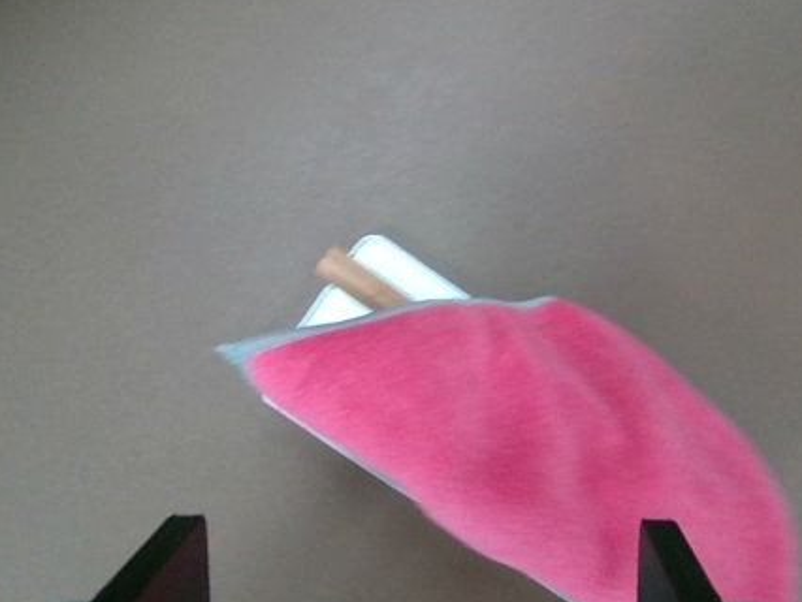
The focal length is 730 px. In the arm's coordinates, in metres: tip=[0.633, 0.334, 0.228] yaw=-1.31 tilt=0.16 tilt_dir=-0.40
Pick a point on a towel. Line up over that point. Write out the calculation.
Towel: pixel (531, 424)
Spot straight below the gripper: (418, 444)
Gap right in the image: about 0.043 m
Gap up in the image: about 0.002 m
Image right, in the arm's axes = (cos(yaw), sin(yaw)) = (cos(-1.31), sin(-1.31)) = (0.258, -0.966)
Image up, in the arm's axes = (-sin(yaw), cos(yaw)) = (0.966, 0.258)
Move = gap right * image right + gap up * image up = 0.043 * (0.258, -0.966) + 0.002 * (0.966, 0.258) = (0.013, -0.041) m
Target = tip + move = (0.633, 0.334) + (0.013, -0.041) = (0.646, 0.293) m
Distance to move = sqrt(0.013^2 + (-0.041)^2) = 0.043 m
Lined up to begin with (within 0.02 m)? 0.043 >= 0.02, so no
